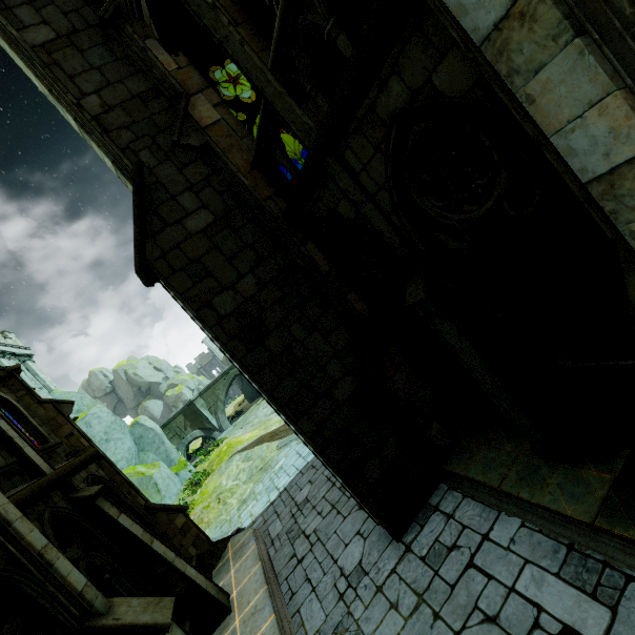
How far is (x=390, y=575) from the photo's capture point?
650cm

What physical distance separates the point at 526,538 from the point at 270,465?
13.2 metres

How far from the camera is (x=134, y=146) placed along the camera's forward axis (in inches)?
267

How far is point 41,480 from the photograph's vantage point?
741 cm

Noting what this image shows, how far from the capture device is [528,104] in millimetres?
2500

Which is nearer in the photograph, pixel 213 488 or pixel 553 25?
pixel 553 25

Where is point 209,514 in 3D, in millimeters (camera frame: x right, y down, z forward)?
(-5254, 9605, 16616)

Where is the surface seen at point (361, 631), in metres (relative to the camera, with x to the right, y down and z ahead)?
(0.77, 5.54, 6.00)

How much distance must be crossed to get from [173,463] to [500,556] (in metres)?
23.0

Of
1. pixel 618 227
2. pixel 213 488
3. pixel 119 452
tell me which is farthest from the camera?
pixel 119 452

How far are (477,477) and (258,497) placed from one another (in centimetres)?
1077

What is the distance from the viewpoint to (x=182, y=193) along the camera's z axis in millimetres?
6914

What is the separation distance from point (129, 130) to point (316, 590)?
10.6 m

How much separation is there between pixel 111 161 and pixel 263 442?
16792 mm

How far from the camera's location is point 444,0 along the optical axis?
2454mm

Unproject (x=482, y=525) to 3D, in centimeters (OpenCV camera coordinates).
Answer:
(292, 368, 598)

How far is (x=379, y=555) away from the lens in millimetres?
7096

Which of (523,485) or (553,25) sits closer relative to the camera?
(553,25)

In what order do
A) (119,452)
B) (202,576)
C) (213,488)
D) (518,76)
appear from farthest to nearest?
(119,452) → (213,488) → (202,576) → (518,76)

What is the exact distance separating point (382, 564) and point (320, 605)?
1.68 meters

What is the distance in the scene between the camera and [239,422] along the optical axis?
34.4 metres

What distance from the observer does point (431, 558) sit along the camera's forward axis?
20.2 feet

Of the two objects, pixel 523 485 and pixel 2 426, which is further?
pixel 2 426
